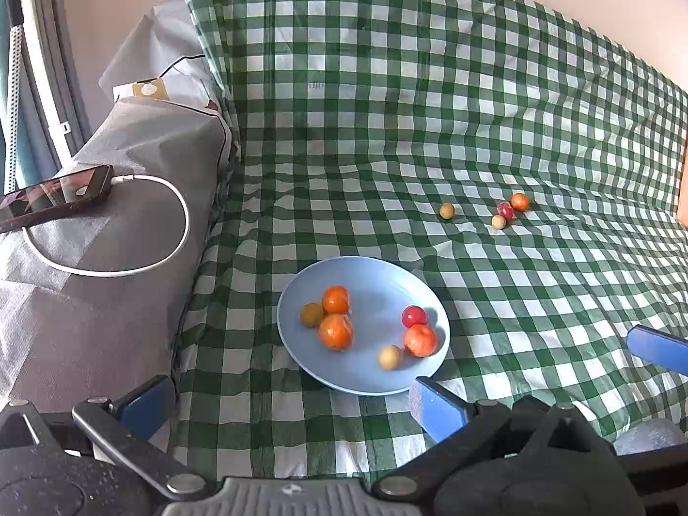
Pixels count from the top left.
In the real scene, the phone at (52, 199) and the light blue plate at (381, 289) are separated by 38 centimetres, point to point.
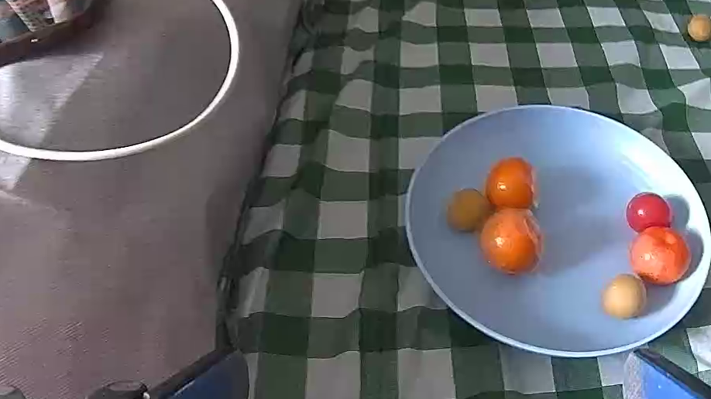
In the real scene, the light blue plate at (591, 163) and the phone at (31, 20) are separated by 36 centimetres, point to point.
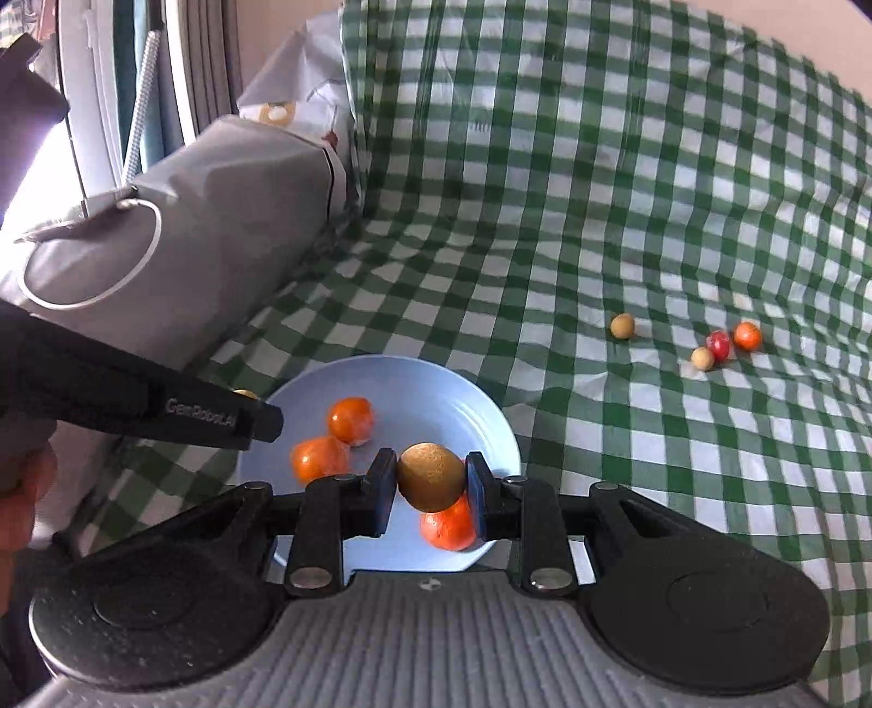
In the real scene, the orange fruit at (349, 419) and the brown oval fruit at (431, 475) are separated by 16 centimetres, point to point.
